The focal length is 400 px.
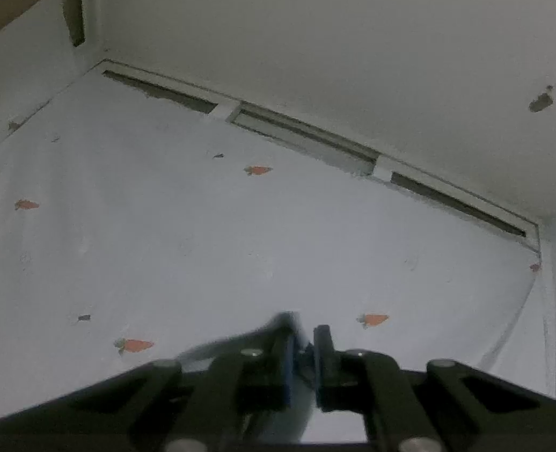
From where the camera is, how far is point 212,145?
41.61 inches

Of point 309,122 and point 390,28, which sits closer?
point 390,28

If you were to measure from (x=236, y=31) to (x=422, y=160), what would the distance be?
671mm

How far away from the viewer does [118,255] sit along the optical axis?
0.79 metres

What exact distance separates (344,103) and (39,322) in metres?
0.95

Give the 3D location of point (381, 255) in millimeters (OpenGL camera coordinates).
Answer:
(240, -68, -906)

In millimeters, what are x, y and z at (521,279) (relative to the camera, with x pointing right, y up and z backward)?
(658, -144, -936)

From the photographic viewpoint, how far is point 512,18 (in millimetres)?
756

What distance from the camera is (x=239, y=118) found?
1159 mm

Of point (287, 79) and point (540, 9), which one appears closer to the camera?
point (540, 9)

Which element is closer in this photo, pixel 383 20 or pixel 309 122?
pixel 383 20

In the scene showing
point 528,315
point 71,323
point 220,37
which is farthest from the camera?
point 220,37

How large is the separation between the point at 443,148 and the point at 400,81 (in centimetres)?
23.8

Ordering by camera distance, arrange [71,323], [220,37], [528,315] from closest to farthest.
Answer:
[71,323] → [528,315] → [220,37]

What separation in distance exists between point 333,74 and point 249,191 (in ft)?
1.36

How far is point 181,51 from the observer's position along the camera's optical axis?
1174 millimetres

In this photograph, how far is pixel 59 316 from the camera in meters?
0.68

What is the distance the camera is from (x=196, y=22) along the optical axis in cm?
109.1

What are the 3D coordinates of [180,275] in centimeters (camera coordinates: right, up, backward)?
(-19.8, -9.9, -78.6)

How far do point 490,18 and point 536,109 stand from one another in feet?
0.91

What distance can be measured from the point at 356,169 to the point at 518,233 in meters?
0.54

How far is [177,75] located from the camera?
4.095 feet

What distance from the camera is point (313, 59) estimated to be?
1.05 meters
